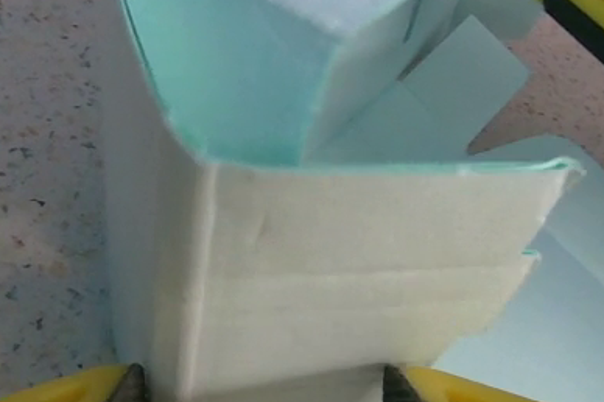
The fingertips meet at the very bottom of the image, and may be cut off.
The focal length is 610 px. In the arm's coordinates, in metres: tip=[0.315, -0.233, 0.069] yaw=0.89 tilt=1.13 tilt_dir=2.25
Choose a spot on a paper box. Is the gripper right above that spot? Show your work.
Paper box: pixel (290, 260)
Where the gripper would land: (265, 398)
Gap right in the picture ≈ -0.010 m (measured in the arm's xy plane; from this camera angle, the point appears right of the landing spot)
Gap up in the picture ≈ 0.007 m
Picture right, in the arm's axes = (cos(yaw), sin(yaw)) = (cos(0.89), sin(0.89)) = (0.629, 0.777)
Picture up, in the arm's axes = (-sin(yaw), cos(yaw)) = (-0.777, 0.629)
Move = gap right × picture right + gap up × picture up = -0.010 × (0.629, 0.777) + 0.007 × (-0.777, 0.629) = (-0.012, -0.003) m
Target = tip + move = (0.315, -0.233) + (-0.012, -0.003) = (0.303, -0.236) m
Length of the move = √((-0.012)² + (-0.003)²) = 0.012 m
Lined up (within 0.02 m)? 0.012 < 0.02, so yes
